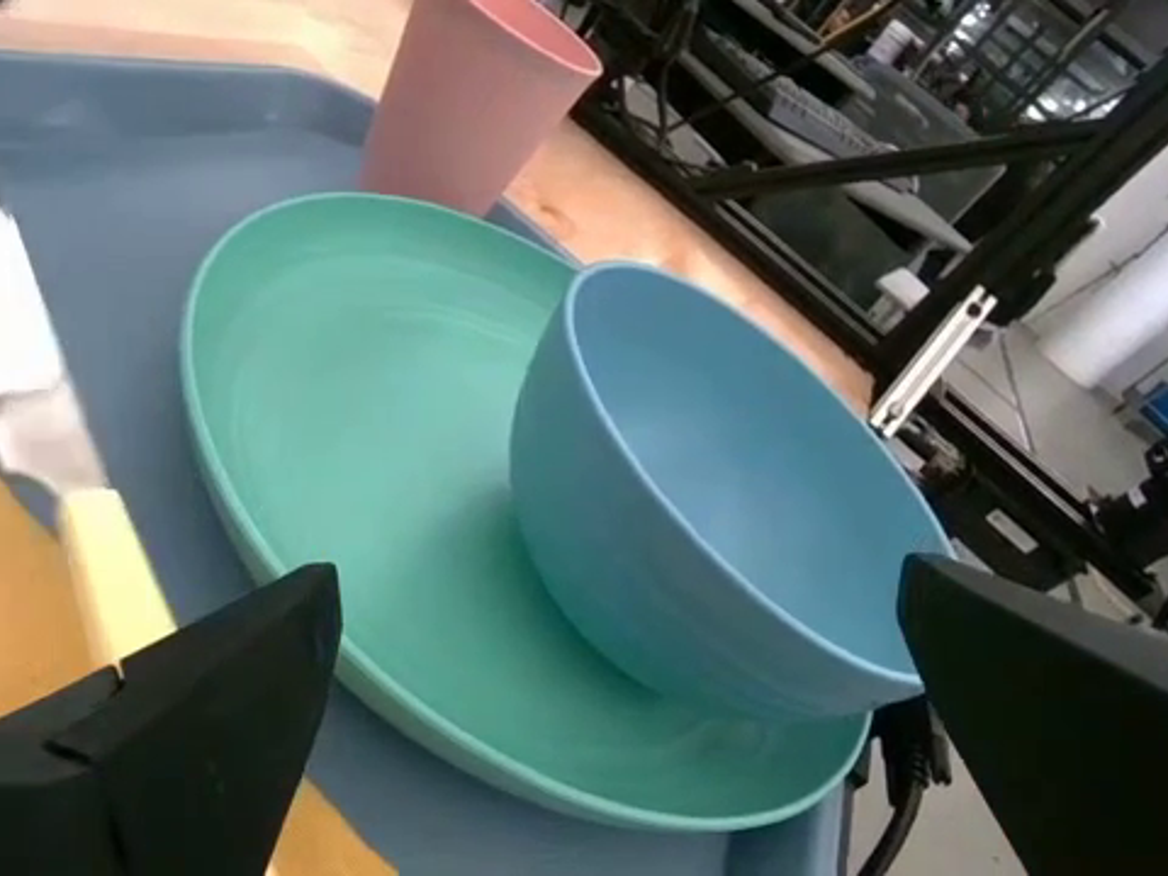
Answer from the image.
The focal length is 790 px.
(1) Say the depth of the turquoise plate @ column 344, row 414. Use a full sentence.
Solution: From where the picture was taken, the turquoise plate @ column 344, row 414 is about 0.259 m away.
(2) Width of the blue bowl @ column 731, row 514 greater than 0.05 m? True or false?
Solution: True.
(3) Depth estimate for the blue bowl @ column 731, row 514, please. Use a full sentence.
Solution: From where the picture was taken, the blue bowl @ column 731, row 514 is about 0.293 m away.
